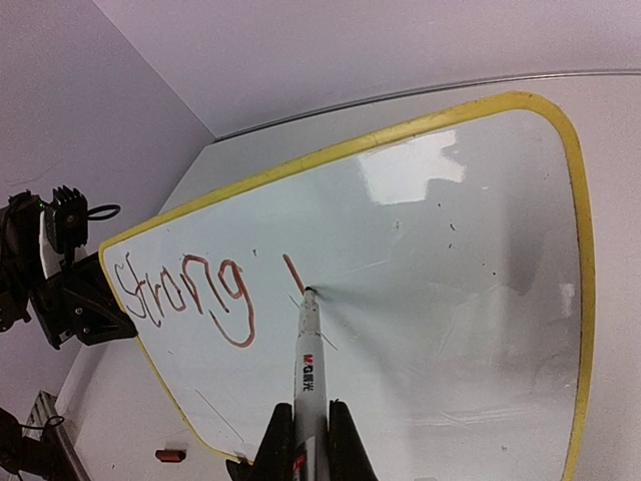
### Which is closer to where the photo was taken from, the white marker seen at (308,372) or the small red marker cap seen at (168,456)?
The white marker

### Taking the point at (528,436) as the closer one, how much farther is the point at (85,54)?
445mm

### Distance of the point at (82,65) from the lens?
573mm

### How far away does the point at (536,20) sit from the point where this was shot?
327mm

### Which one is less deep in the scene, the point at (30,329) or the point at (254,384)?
The point at (254,384)

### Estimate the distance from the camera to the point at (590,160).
262mm

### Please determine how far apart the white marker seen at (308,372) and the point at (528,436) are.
119mm

